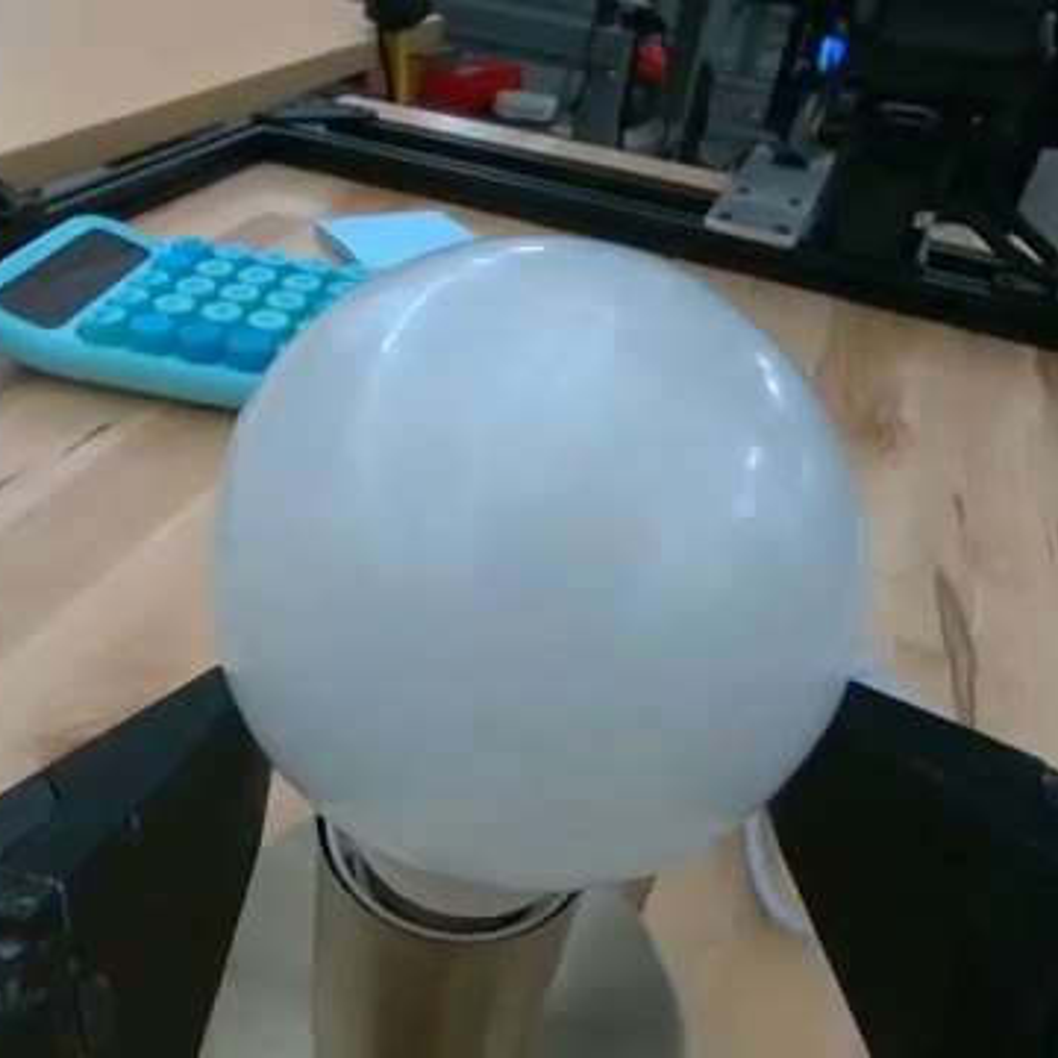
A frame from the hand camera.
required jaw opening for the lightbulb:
0.056 metres
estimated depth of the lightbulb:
0.071 metres
